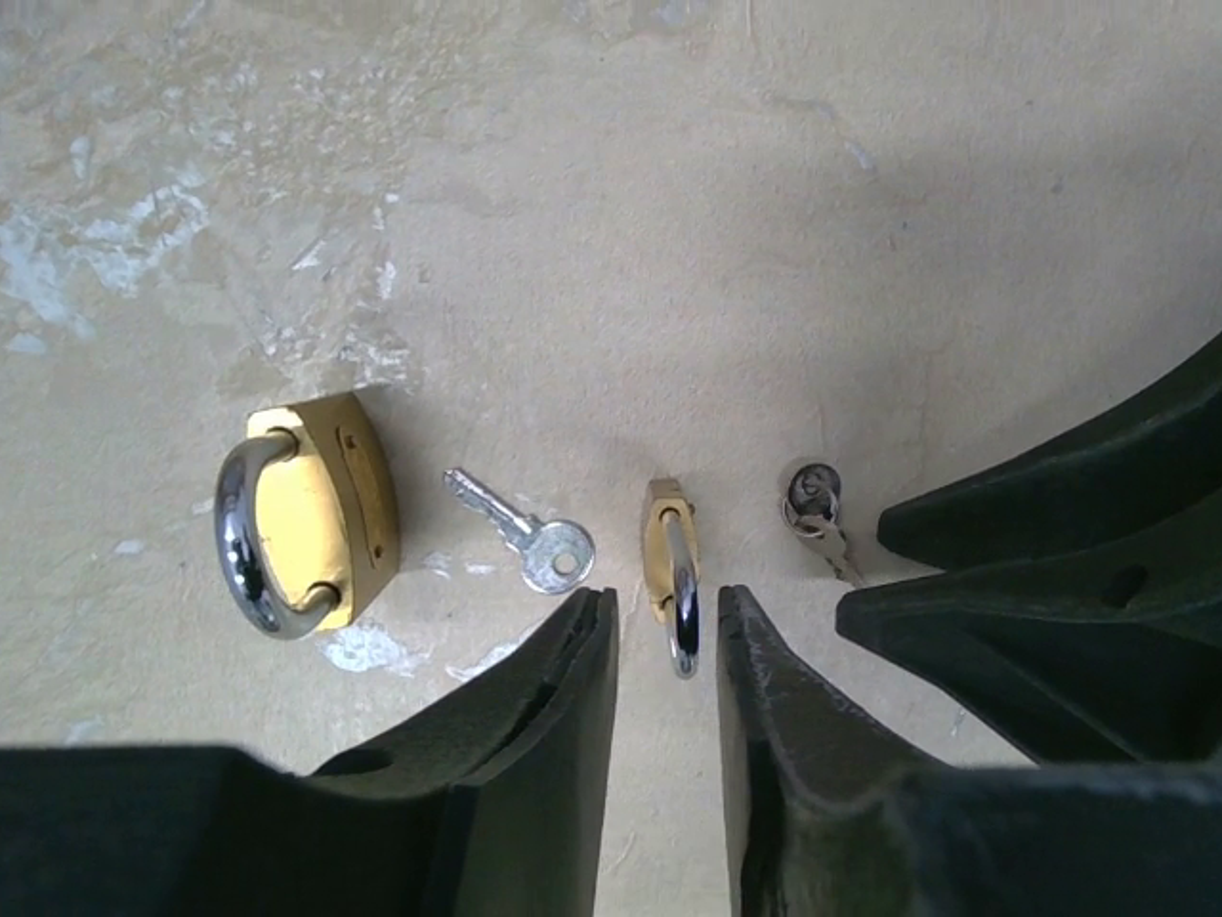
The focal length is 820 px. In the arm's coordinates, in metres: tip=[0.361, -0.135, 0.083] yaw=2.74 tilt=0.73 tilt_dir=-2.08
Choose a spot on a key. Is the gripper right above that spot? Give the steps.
Key: pixel (552, 545)
Spot straight below the gripper: (655, 552)
Offset right in the image ~ -0.026 m
Offset up in the image ~ -0.002 m
Image right, in the arm's axes = (cos(yaw), sin(yaw)) = (cos(2.74), sin(2.74)) = (-0.920, 0.391)
Image up, in the arm's axes = (-sin(yaw), cos(yaw)) = (-0.391, -0.920)
Move = offset right * image right + offset up * image up = -0.026 * (-0.920, 0.391) + (-0.002) * (-0.391, -0.920) = (0.025, -0.008) m
New position = tip + move = (0.361, -0.135) + (0.025, -0.008) = (0.386, -0.143) m
Distance to move = sqrt(0.025**2 + (-0.008)**2) = 0.026 m
Lined up (within 0.02 m)? 0.026 >= 0.02, so no
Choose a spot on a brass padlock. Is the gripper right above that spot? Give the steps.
Brass padlock: pixel (306, 511)
Spot straight below the gripper: (655, 552)
Offset right in the image ~ -0.072 m
Offset up in the image ~ 0.013 m
Image right, in the arm's axes = (cos(yaw), sin(yaw)) = (cos(2.74), sin(2.74)) = (-0.920, 0.391)
Image up, in the arm's axes = (-sin(yaw), cos(yaw)) = (-0.391, -0.920)
Move = offset right * image right + offset up * image up = -0.072 * (-0.920, 0.391) + 0.013 * (-0.391, -0.920) = (0.061, -0.040) m
New position = tip + move = (0.361, -0.135) + (0.061, -0.040) = (0.422, -0.175) m
Distance to move = sqrt(0.061**2 + (-0.040)**2) = 0.073 m
Lined up (within 0.02 m)? 0.073 >= 0.02, so no
